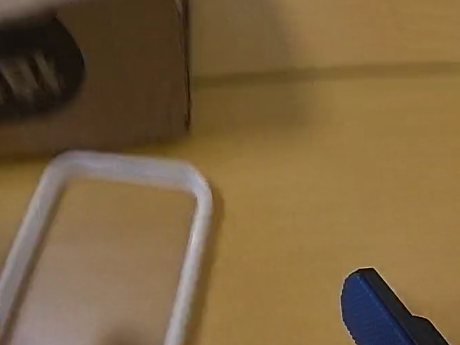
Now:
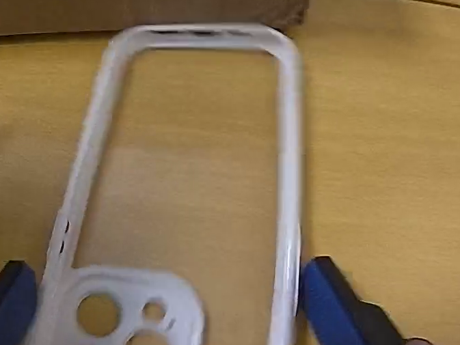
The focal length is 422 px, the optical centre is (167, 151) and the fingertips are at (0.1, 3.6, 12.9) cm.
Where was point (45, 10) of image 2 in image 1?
out of view
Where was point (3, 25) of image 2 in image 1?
out of view
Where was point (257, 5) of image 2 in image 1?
[140, 125]
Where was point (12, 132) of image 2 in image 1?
out of view
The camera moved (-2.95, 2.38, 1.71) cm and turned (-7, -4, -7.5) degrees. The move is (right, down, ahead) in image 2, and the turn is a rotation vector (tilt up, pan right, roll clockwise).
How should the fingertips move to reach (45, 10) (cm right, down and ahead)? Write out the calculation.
Same point in image 1: out of view, so can't triangulate
Depth ≈ 17.0 cm
Right of the camera ≈ -5.3 cm
Down from the camera ≈ -6.1 cm
Offset = (right, down, depth) − fingertips = (-5.3, -6.1, 17.0) − (0.1, 3.6, 12.9) = (-5.4, -9.7, 4.1) cm
Between the fingers? no
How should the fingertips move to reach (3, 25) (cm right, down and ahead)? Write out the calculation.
Same point in image 1: out of view, so can't triangulate
Depth ≈ 18.2 cm
Right of the camera ≈ -7.7 cm
Down from the camera ≈ -5.9 cm
Offset = (right, down, depth) − fingertips = (-7.7, -5.9, 18.2) − (0.1, 3.6, 12.9) = (-7.8, -9.5, 5.3) cm
Between the fingers? no
